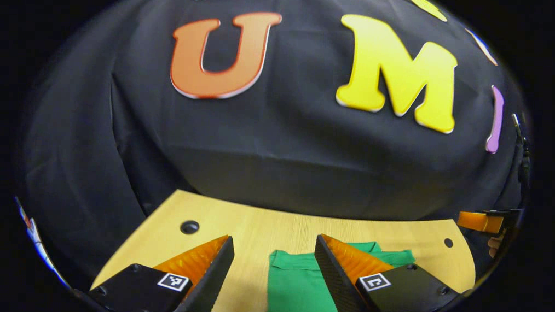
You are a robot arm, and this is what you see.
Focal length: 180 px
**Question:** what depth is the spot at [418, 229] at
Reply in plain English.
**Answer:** 0.395 m or so.

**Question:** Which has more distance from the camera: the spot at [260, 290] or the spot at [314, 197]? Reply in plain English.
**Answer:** I think the spot at [314, 197].

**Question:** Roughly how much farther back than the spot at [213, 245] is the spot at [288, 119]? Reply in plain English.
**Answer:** My estimate is 0.243 m.

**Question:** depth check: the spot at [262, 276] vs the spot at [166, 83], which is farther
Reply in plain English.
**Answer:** The spot at [166, 83] sits farther back.

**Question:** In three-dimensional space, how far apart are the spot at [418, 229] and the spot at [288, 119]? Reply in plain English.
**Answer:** approx 0.583 m

